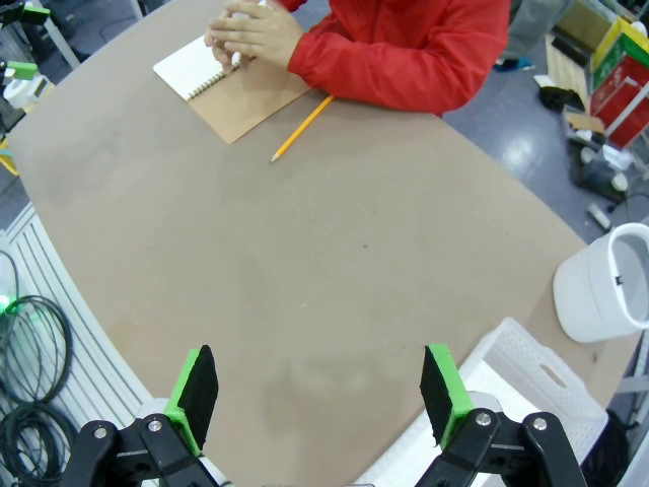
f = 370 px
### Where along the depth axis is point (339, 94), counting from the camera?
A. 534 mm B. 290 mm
A

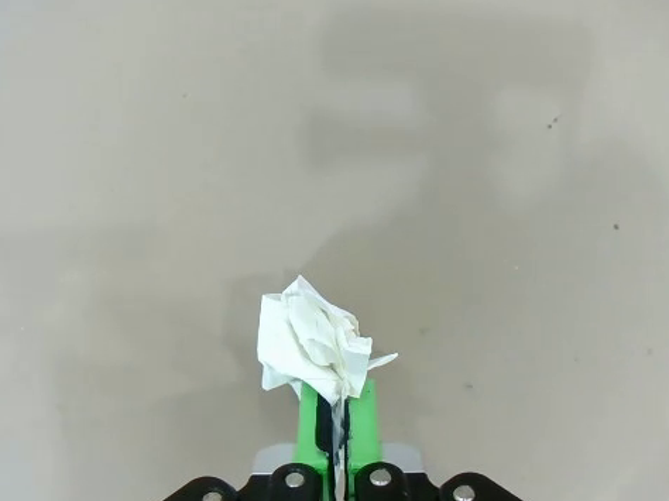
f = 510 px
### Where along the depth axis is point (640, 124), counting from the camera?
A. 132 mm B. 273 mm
A

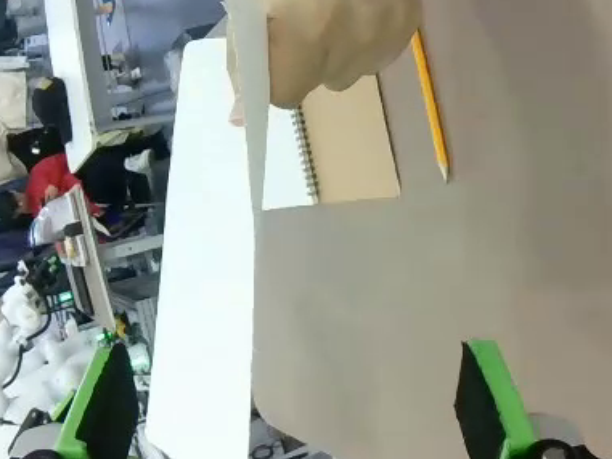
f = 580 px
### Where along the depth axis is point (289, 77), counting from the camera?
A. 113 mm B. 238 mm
B

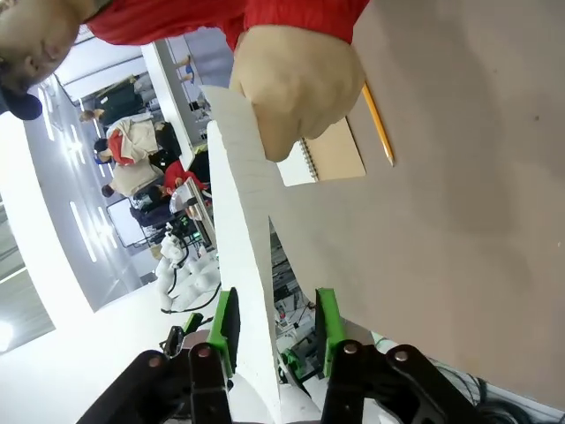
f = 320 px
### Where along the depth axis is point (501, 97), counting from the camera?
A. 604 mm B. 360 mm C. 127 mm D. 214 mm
D

